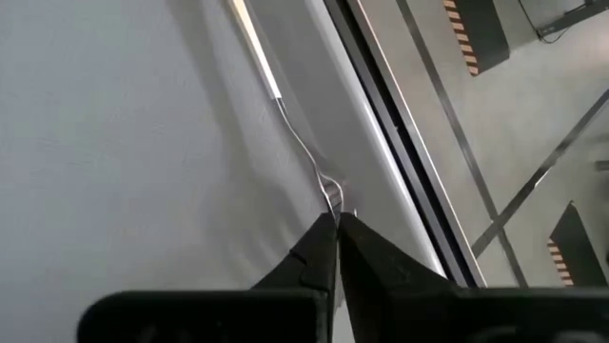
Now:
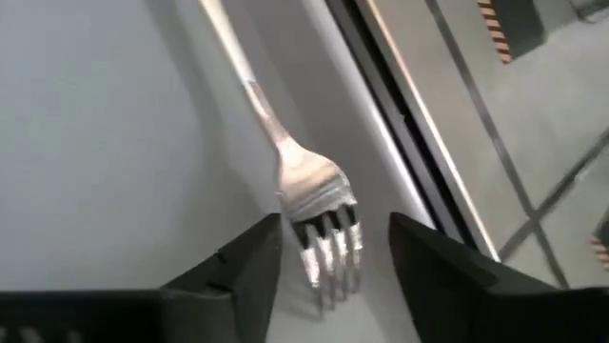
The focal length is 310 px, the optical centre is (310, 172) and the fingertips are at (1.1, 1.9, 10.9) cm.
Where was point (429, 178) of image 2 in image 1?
[420, 184]
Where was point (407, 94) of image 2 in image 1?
[401, 108]
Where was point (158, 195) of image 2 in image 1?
[192, 198]
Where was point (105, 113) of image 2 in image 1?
[144, 123]
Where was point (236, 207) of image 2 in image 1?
[261, 209]
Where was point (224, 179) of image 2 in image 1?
[250, 184]
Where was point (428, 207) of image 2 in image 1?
[419, 209]
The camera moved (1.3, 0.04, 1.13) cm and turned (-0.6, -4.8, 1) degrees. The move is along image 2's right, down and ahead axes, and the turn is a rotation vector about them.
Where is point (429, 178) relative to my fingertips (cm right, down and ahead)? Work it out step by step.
Match in image 1: (420, 184)
Lens distortion: small
With the camera's turn undone = (420, 184) rotated by (0.6, 4.8, -1) degrees = (450, 179)
Shift in x = 450 − 429 = 21 px
Pixels from centre = 450 − 310 = 140 px
Depth = (focal length × move right − pixels from centre × move ahead) / shift = (310 × 1.3 − 140 × 1.13) / 21 = (403 − 158.2) / 21 = 244.8 / 21 = 11.7 cm
Right of the camera = (x − centre x) × depth / focal length = (429 − 310) × 11.7 / 310 = 4.5 cm
Down from the camera = (y − centre y) × depth / focal length = (178 − 172) × 11.7 / 310 = 0.2 cm
Offset = (right, down, depth) − fingertips = (4.5, 0.2, 11.7) − (1.1, 1.9, 10.9) = (3.4, -1.7, 0.8) cm
If I closed now, would that point be between the fingertips? maybe
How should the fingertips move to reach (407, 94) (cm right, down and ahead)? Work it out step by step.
Match in image 1: (401, 108)
Lens distortion: small
With the camera's turn undone = (401, 108) rotated by (0.6, 4.8, -1) degrees = (429, 101)
Shift in x = 429 − 407 = 22 px
Pixels from centre = 429 − 310 = 119 px
Depth = (focal length × move right − pixels from centre × move ahead) / shift = (310 × 1.3 − 119 × 1.13) / 22 = (403 − 134.47) / 22 = 268.53 / 22 = 12.2 cm
Right of the camera = (x − centre x) × depth / focal length = (407 − 310) × 12.2 / 310 = 3.8 cm
Down from the camera = (y − centre y) × depth / focal length = (94 − 172) × 12.2 / 310 = -3.1 cm
Offset = (right, down, depth) − fingertips = (3.8, -3.1, 12.2) − (1.1, 1.9, 10.9) = (2.7, -5.0, 1.3) cm
If I closed now, would that point be between the fingertips? no
